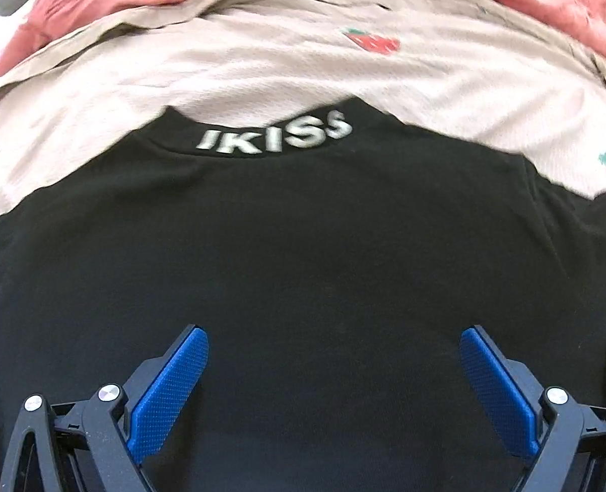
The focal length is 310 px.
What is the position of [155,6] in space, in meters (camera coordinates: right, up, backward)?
(-0.208, 0.317, -0.289)

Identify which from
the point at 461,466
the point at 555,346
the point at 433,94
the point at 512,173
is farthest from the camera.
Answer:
the point at 433,94

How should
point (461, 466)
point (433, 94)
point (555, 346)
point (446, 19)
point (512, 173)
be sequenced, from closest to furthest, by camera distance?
point (461, 466) → point (555, 346) → point (512, 173) → point (433, 94) → point (446, 19)

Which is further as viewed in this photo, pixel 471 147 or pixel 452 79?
pixel 452 79

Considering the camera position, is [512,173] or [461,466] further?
[512,173]

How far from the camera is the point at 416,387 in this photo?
114 mm

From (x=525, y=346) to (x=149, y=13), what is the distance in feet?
1.66

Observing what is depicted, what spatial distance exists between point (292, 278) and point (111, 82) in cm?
27.8

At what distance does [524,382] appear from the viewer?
65mm

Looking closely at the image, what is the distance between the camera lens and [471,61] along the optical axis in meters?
0.25

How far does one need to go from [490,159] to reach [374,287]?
0.12 metres

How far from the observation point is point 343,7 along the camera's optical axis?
30.2cm

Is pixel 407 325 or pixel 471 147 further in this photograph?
pixel 471 147

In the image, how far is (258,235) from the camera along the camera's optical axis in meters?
0.15

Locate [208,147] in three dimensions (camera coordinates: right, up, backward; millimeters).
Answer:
(-58, 59, -176)

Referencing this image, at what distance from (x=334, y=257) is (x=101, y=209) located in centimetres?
13.9

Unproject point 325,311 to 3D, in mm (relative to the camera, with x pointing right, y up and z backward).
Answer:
(10, -28, -131)

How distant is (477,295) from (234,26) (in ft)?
1.12

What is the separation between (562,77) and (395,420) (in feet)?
1.53

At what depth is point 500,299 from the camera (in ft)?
0.43

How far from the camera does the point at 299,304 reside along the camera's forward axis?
13.3 centimetres

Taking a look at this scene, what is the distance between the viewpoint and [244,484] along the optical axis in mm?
94

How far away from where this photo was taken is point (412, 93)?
21.7cm
